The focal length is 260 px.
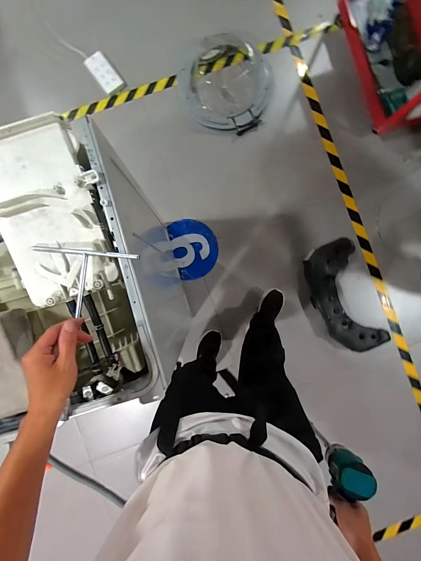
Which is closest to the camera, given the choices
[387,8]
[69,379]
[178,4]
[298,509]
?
[298,509]

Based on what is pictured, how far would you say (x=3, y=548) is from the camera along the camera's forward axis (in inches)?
10.47

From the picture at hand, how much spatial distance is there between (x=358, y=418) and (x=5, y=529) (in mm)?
1489

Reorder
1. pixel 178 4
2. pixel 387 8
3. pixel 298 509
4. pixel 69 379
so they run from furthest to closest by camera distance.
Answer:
1. pixel 178 4
2. pixel 387 8
3. pixel 69 379
4. pixel 298 509

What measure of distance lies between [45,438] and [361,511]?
0.533 m

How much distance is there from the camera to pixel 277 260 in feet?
4.016

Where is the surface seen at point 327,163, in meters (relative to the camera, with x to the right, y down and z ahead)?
(0.552, -0.549, 1.228)

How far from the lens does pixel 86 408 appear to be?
437 mm

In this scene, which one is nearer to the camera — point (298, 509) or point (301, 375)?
point (298, 509)

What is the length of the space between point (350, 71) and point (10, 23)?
5.120ft

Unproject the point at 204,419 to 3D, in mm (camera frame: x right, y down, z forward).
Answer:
(-10, 240, 451)

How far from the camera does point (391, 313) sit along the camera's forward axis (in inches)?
49.44

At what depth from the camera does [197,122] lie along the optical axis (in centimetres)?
122.0

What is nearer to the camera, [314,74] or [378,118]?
[378,118]

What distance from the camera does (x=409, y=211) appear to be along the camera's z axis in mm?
1258

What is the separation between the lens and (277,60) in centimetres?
123.3

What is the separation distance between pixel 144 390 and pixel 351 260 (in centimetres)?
115.0

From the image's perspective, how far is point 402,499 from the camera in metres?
1.215

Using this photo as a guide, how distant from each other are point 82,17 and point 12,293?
151.9 centimetres

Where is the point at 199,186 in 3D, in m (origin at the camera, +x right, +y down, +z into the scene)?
(-0.051, -0.453, 1.254)

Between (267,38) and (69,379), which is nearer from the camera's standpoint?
(69,379)

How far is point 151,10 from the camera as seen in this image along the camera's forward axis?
132.1 centimetres

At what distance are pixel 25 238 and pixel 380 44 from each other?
5.424 ft
